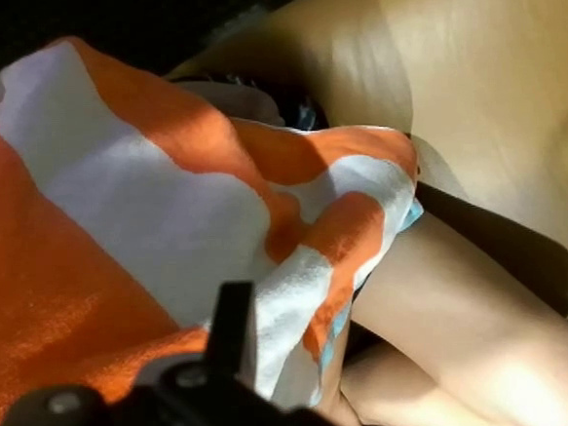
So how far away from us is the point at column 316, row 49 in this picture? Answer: 77.4 centimetres
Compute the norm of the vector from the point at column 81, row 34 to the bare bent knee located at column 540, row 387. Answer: 99.7 centimetres
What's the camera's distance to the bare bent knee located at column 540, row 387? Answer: 65.8 centimetres
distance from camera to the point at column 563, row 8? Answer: 72.1 centimetres
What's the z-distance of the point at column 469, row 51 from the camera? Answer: 74.3 centimetres
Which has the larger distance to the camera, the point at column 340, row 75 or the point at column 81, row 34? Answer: the point at column 81, row 34
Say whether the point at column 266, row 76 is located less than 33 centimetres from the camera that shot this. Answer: no
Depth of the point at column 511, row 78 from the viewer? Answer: 74.3 centimetres
